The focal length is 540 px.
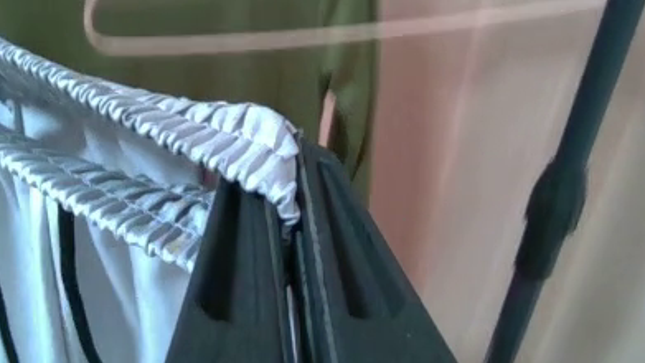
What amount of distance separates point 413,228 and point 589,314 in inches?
10.16

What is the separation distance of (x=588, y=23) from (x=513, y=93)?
0.333ft

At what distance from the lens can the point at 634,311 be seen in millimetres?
760

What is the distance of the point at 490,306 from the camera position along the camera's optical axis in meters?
0.821

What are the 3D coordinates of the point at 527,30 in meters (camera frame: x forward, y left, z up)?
(0.614, -0.219, 0.165)

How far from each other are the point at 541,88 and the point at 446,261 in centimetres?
28.3

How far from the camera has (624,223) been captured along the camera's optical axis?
27.60 inches

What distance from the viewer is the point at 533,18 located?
1.990 ft

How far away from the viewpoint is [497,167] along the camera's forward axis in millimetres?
707

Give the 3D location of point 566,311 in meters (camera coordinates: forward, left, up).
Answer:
(0.788, -0.331, -0.178)

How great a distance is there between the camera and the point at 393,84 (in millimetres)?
689

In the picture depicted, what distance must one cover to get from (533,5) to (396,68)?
0.160 meters

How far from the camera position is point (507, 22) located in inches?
24.24

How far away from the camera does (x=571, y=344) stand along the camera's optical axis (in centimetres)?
81.4

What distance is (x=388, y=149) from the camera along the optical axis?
0.738m

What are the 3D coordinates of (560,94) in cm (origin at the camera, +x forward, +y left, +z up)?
(64.0, -26.3, 9.8)
